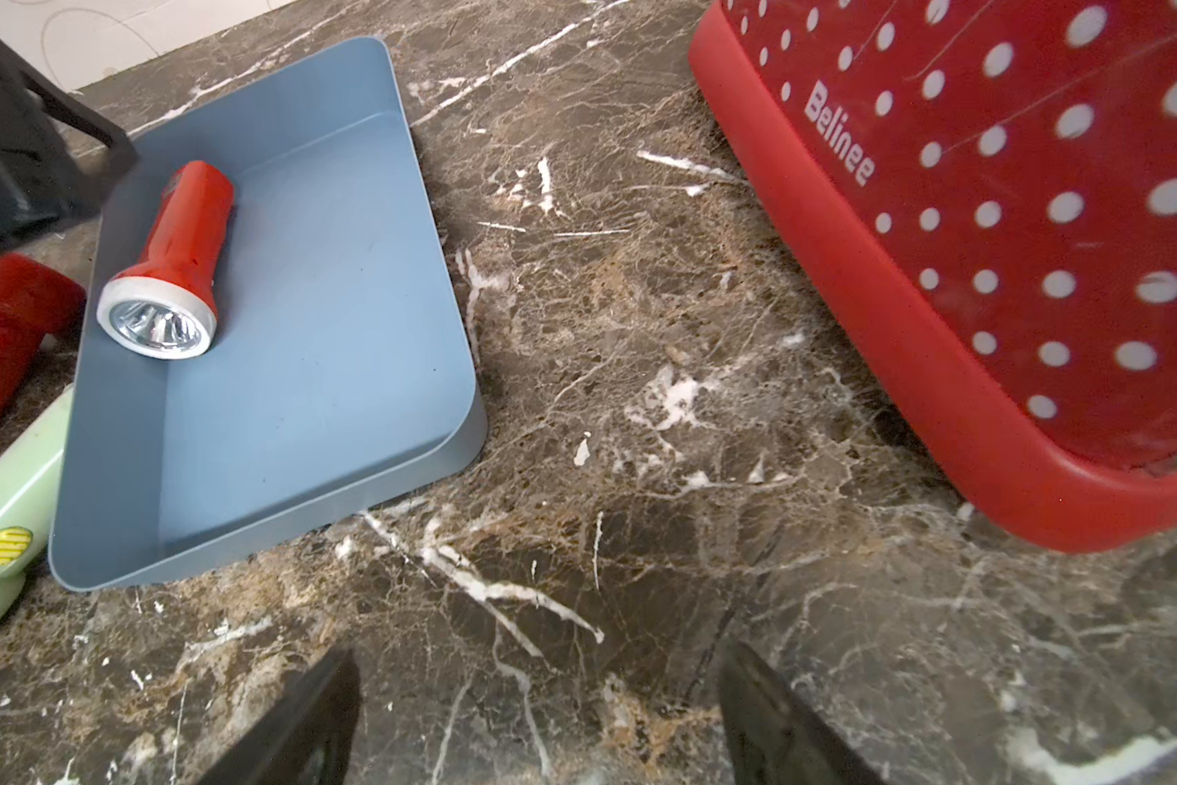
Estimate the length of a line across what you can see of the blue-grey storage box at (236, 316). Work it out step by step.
Real span: about 18.6 cm
Opposite edges: (79, 360), (443, 260)
Span in the image = sqrt((443 - 79)^2 + (360 - 260)^2) = 377 px
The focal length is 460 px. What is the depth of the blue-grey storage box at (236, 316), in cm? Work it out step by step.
Distance from the camera = focal length * real span / span in the image = 460 * 18.6 / 377 = 22.7 cm
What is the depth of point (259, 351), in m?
0.256
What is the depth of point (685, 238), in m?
0.232
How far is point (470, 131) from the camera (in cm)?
29.5
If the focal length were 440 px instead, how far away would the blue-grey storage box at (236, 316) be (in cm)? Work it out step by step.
Distance from the camera = focal length * real span / span in the image = 440 * 18.6 / 377 = 21.7 cm
